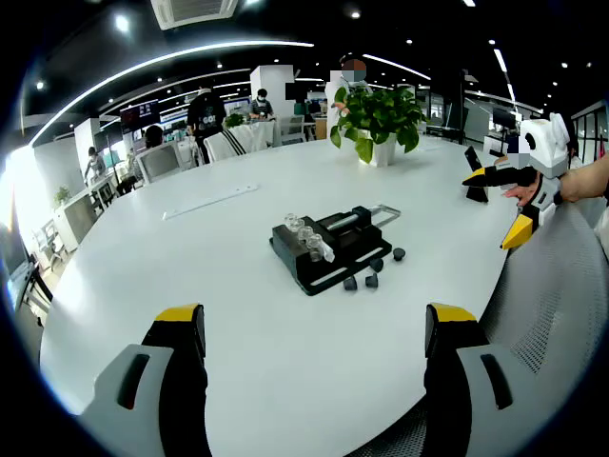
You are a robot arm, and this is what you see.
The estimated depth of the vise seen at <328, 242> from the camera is 26 centimeters.
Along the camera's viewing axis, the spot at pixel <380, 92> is 56 centimeters out.
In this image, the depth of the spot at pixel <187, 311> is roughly 8 centimeters.
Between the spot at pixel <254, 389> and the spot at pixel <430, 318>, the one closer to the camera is the spot at pixel <430, 318>.
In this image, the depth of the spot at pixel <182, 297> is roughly 23 centimeters.
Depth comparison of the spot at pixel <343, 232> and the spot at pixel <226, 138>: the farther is the spot at pixel <226, 138>.
